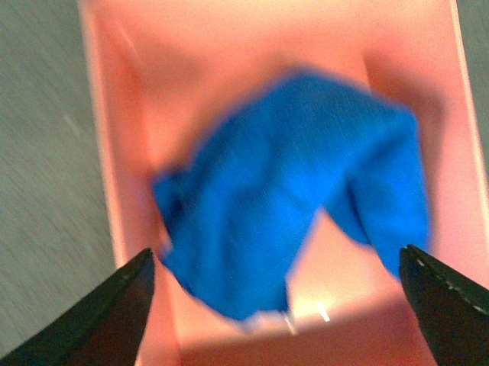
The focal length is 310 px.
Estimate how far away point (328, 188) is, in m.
0.210
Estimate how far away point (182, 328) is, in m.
0.263
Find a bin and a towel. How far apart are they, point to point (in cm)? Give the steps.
Bin: pixel (115, 175), depth ≈ 19.2 cm
Towel: pixel (290, 214), depth ≈ 21.1 cm
Gap across the image ≈ 11.7 cm
Depth gap = 21.1 − 19.2 = 1.9 cm
Straight-line distance = √(gap across the image² + depth gap²) = √(11.7² + 1.9²) = 11.9 cm
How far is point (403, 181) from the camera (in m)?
0.227
